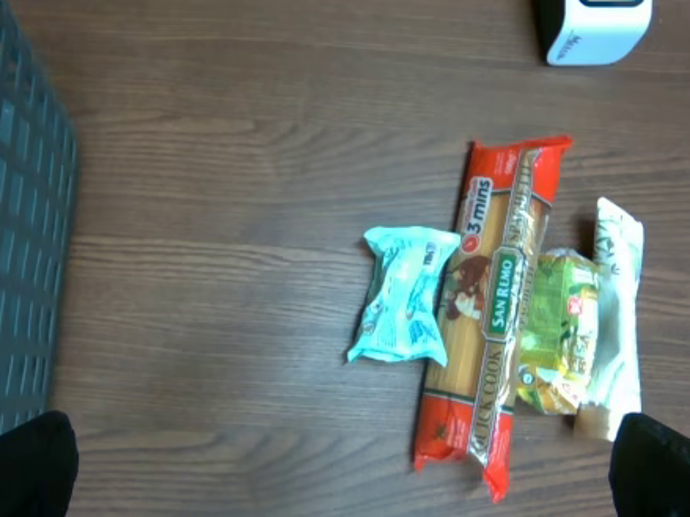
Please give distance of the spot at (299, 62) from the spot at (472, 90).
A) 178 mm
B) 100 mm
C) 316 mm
A

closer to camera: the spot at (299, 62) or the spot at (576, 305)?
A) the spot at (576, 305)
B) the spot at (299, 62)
A

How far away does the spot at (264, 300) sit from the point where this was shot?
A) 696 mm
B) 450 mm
B

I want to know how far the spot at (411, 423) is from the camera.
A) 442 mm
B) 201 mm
A

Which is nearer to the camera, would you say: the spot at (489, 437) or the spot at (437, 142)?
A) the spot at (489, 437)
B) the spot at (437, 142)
A

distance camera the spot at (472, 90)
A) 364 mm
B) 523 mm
B

